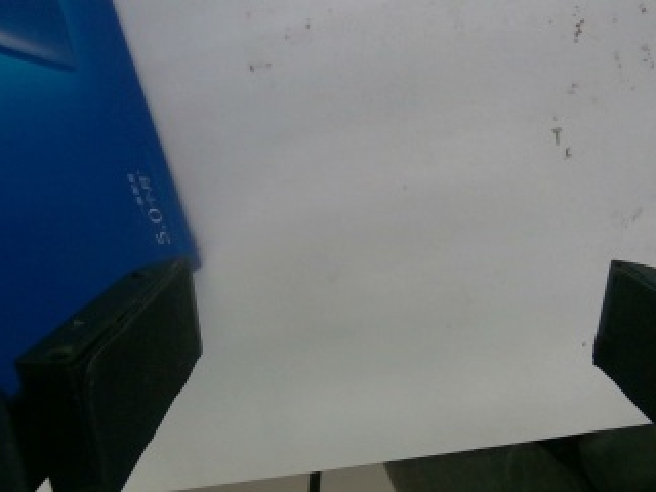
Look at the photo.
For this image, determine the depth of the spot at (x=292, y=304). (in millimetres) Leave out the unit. 236
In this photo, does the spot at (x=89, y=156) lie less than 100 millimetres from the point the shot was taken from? No.
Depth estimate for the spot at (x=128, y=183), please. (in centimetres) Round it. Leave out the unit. 19
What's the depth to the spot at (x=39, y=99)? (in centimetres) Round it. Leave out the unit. 15
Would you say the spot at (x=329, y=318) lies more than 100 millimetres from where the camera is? Yes.
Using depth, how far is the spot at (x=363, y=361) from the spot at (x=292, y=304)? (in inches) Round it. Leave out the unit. 2
